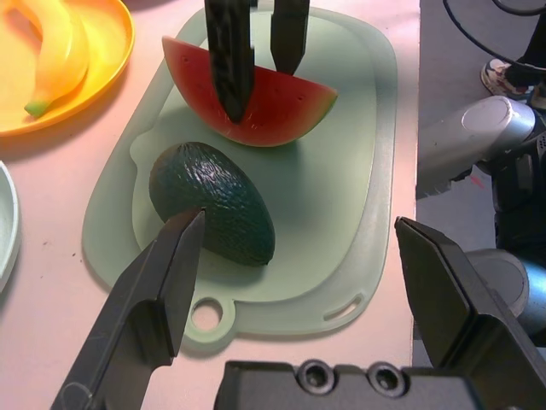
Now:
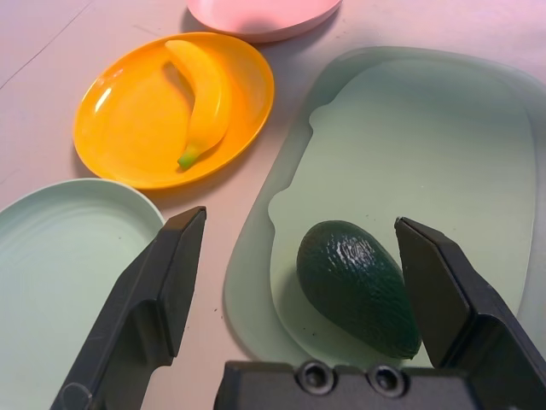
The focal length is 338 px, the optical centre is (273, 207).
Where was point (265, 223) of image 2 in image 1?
[127, 164]
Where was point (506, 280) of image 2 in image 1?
[352, 191]
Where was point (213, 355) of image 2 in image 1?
[71, 299]
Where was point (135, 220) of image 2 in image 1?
out of view
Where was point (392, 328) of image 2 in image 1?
[241, 233]
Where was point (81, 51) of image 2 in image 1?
out of view
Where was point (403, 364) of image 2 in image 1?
[262, 274]
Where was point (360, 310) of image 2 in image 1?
[208, 220]
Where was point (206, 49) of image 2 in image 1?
out of view
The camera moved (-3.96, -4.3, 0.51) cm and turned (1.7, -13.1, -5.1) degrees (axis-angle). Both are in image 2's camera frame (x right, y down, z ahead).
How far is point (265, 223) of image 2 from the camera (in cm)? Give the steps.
Same point in image 1: (127, 164)
Lens distortion: small
With the camera's turn undone = (127, 164) rotated by (-1.7, 13.1, 5.1) degrees = (216, 168)
Parallax in y = 168 − 223 = -55 px
Pixels from centre = 168 − 207 = -39 px
Depth = (focal length × move down − pixels from centre × move ahead) ÷ parallax = (338 × (-4.3) − (-39) × 0.51) ÷ (-55) = (-1453.4 − (-19.89)) ÷ (-55) = -1433.51 ÷ (-55) = 26.1 cm
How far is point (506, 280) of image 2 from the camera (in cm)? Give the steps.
Same point in image 1: (352, 191)
Lens distortion: small
With the camera's turn undone = (352, 191) rotated by (-1.7, 13.1, 5.1) degrees = (440, 211)
Parallax in y = 211 − 280 = -69 px
Pixels from centre = 211 − 207 = 4 px
Depth = (focal length × move down − pixels from centre × move ahead) ÷ parallax = (338 × (-4.3) − 4 × 0.51) ÷ (-69) = (-1453.4 − 2.04) ÷ (-69) = -1455.44 ÷ (-69) = 21.1 cm
